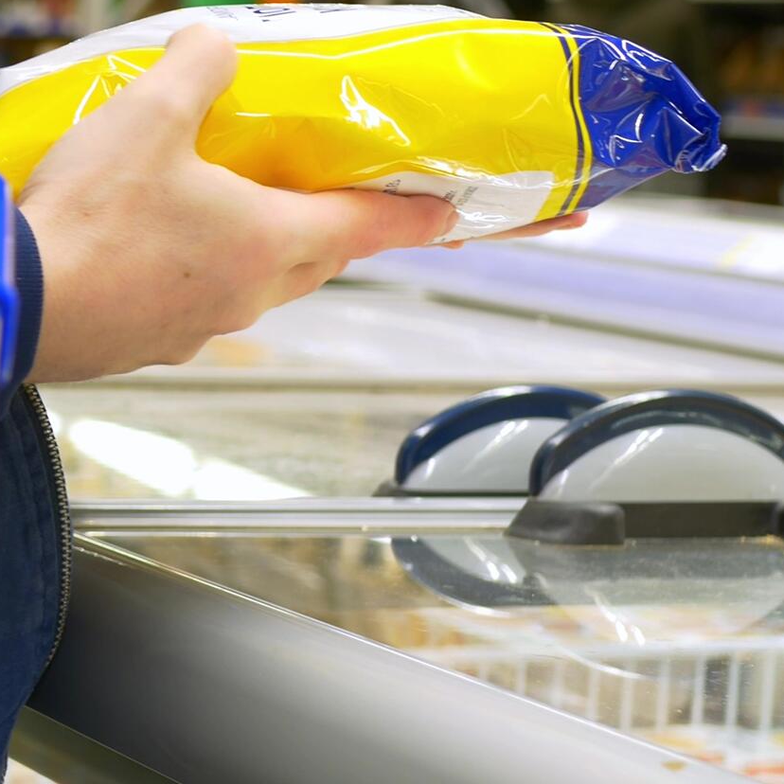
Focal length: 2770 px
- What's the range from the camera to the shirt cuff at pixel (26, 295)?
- 89.6 cm.
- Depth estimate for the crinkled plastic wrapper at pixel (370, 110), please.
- 103.9 cm.
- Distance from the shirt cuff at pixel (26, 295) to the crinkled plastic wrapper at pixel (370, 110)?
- 20.4 cm.
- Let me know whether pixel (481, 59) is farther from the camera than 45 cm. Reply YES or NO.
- YES.
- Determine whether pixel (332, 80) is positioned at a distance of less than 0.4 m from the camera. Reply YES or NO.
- NO.
